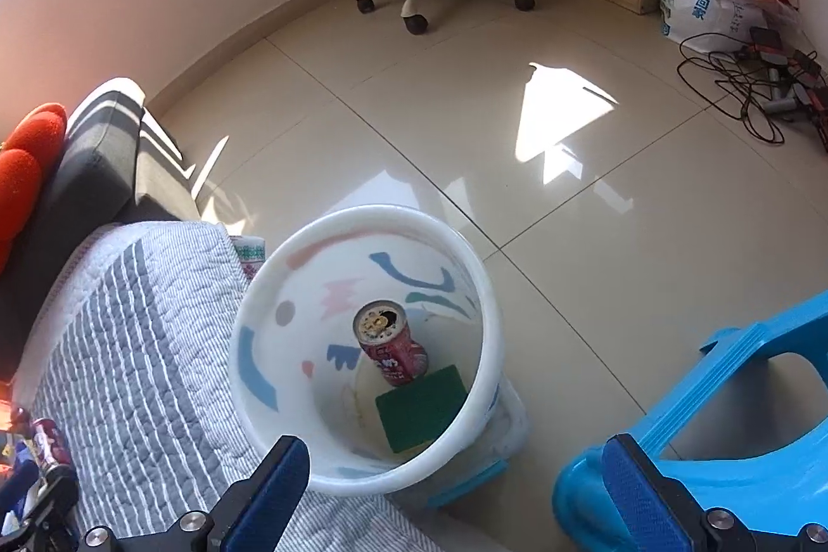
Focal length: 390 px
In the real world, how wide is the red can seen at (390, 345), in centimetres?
4.2 cm.
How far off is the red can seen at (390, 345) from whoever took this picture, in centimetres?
31.9 cm.
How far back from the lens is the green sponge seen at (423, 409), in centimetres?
35.8 cm.
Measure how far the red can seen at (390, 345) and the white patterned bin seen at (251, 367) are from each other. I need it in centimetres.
11.5 cm.
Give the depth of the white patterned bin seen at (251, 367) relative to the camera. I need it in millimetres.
251 mm.
